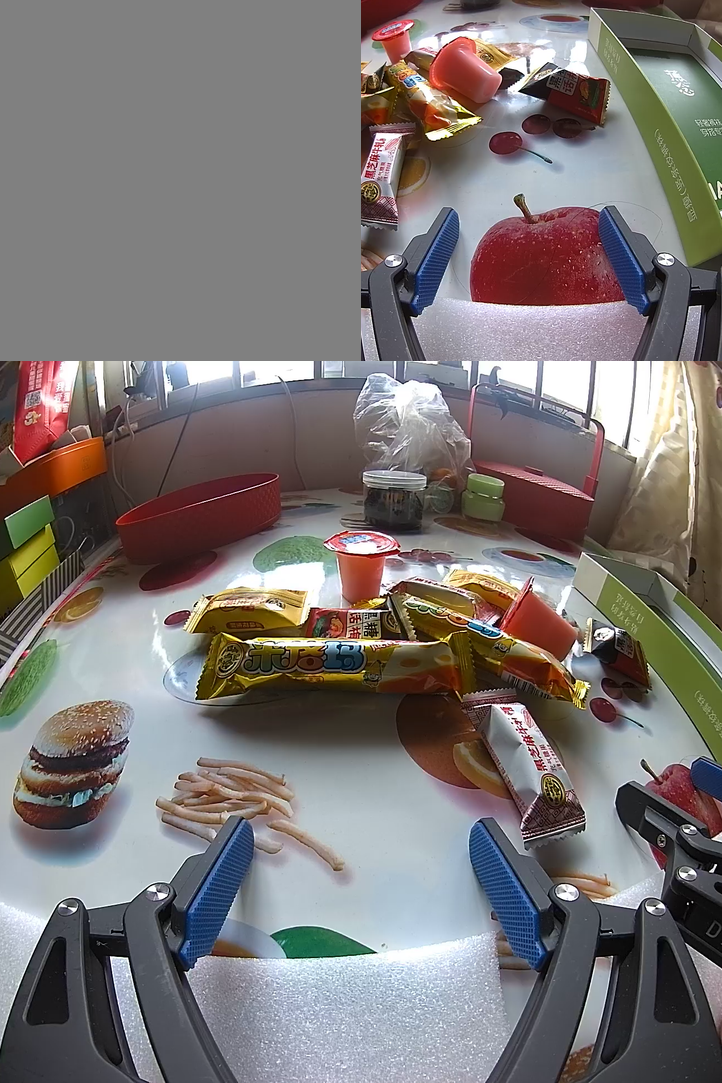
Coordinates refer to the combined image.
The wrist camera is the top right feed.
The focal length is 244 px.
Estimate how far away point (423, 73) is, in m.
0.19
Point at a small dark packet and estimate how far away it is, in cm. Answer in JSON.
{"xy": [573, 94], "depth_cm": 16.1}
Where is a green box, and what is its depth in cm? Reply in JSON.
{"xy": [706, 120], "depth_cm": 16.4}
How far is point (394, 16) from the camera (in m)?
0.34
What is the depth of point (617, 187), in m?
0.13
